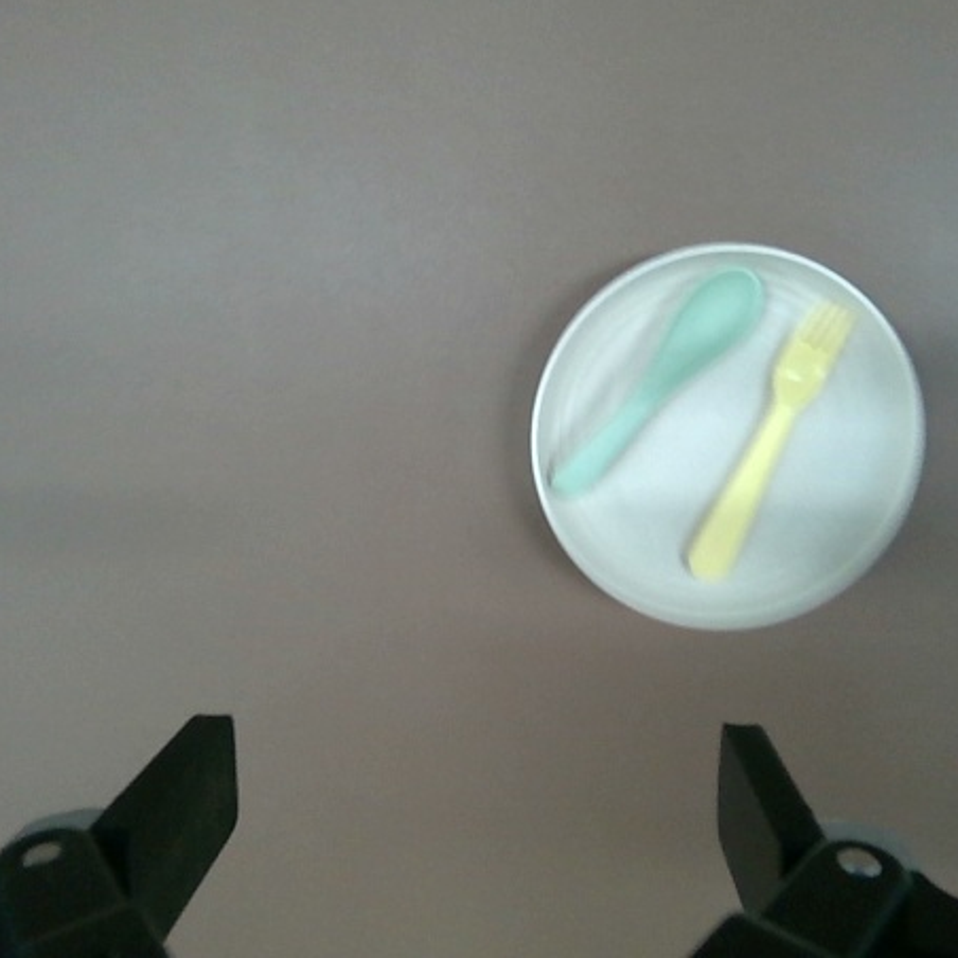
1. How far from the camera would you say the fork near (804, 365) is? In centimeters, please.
about 42.8 centimeters
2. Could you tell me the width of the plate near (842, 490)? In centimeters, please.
about 20.3 centimeters
